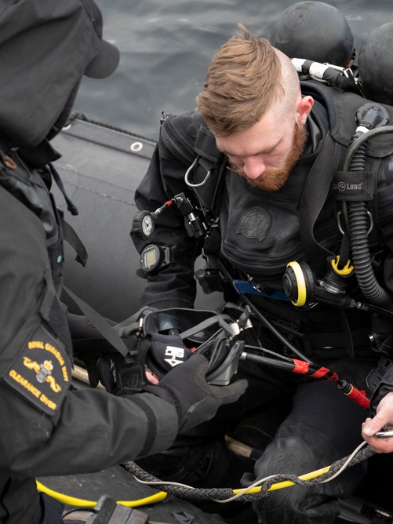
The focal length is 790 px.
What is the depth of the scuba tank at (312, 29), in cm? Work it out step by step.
Edges: (269, 38), (353, 38)
Physical size: about 33.8 cm
Size in pixels = 353 - 269 = 84 px
Depth = focal length * physical size / size in pixels = 790 * 33.8 / 84 = 317.9 cm
